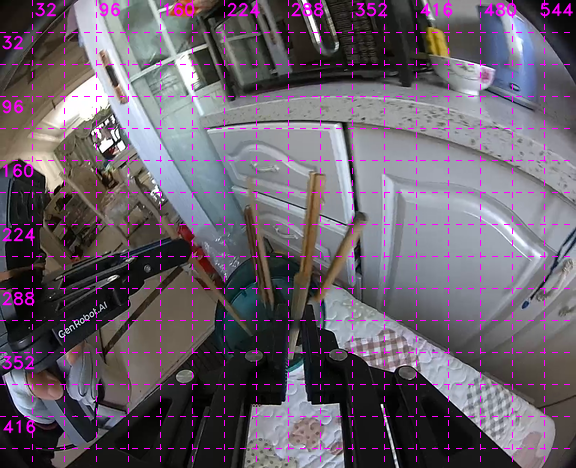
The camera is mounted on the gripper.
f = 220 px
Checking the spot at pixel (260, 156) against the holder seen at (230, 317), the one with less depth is the holder seen at (230, 317).
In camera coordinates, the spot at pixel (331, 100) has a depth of 25.3 cm.
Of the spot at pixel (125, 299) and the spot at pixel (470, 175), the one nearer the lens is the spot at pixel (125, 299).
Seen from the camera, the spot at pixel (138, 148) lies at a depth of 46.0 cm.
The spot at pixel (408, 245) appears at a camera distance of 38.7 cm.
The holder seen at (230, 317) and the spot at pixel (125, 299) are 16.2 cm apart.
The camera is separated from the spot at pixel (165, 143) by 52.8 cm.
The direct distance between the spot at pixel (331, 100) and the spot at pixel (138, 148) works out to 53.3 cm.
